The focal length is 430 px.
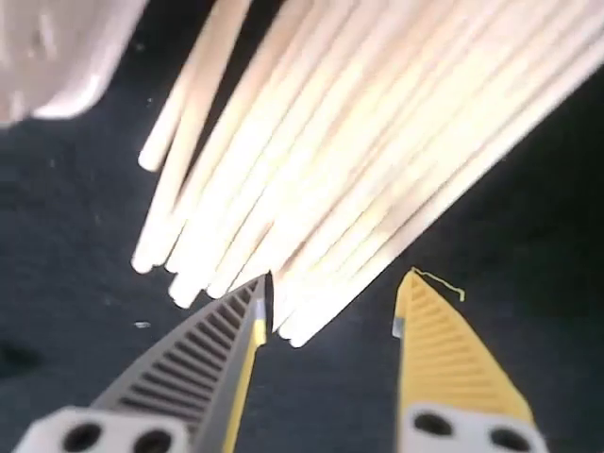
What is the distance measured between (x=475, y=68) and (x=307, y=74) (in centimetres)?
4.2

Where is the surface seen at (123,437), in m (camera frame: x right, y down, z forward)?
(-0.027, 0.034, 0.068)

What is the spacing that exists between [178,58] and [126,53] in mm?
13

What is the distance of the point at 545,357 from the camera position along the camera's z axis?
0.15m

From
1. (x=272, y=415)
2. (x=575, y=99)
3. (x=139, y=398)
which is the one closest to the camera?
(x=139, y=398)

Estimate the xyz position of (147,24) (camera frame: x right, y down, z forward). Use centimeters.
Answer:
(-3.5, -4.9, 10.6)

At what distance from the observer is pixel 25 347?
0.15 metres

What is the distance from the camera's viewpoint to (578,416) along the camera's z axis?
0.534 feet

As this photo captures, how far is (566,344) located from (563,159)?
0.07m

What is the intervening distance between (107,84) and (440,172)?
92 millimetres

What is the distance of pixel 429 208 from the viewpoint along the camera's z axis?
12.3cm

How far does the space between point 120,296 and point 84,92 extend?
6.5cm

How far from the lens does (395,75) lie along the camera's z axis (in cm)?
10.8

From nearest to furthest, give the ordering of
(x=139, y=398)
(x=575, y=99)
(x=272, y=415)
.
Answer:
(x=139, y=398)
(x=575, y=99)
(x=272, y=415)

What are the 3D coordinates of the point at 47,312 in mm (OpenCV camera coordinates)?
(-83, 31, 146)

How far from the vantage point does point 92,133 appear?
119 mm

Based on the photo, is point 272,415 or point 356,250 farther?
point 272,415

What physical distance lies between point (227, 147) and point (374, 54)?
0.04 m

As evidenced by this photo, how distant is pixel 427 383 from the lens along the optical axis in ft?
0.27

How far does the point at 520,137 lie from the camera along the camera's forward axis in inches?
4.52

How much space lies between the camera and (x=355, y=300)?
5.56 inches

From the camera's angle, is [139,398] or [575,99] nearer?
[139,398]

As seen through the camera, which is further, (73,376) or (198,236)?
(73,376)
